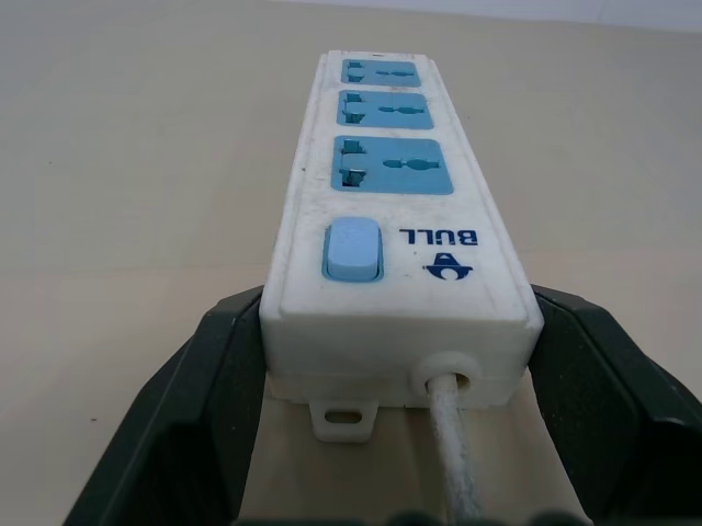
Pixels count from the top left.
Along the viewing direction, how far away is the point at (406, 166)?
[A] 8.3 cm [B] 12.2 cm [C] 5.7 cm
B
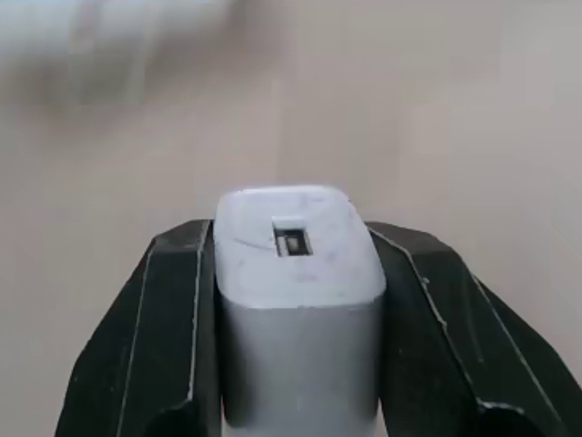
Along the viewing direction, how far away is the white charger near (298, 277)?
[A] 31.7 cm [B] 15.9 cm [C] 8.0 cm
C
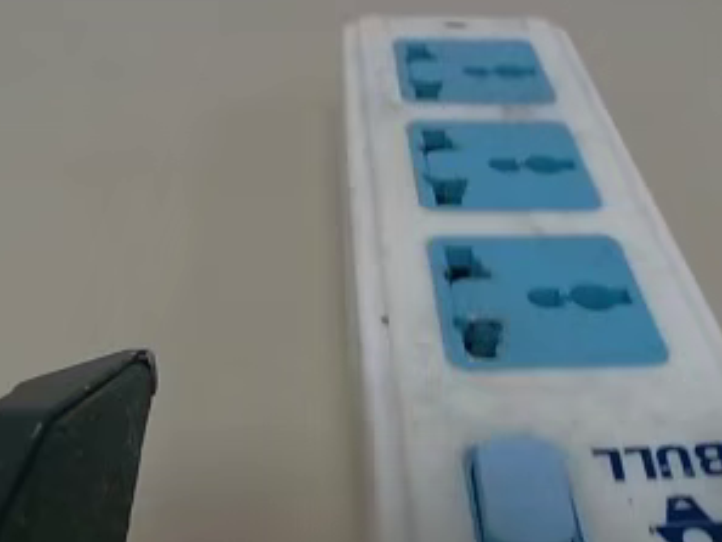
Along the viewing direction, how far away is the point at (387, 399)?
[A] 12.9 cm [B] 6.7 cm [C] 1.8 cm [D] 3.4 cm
A
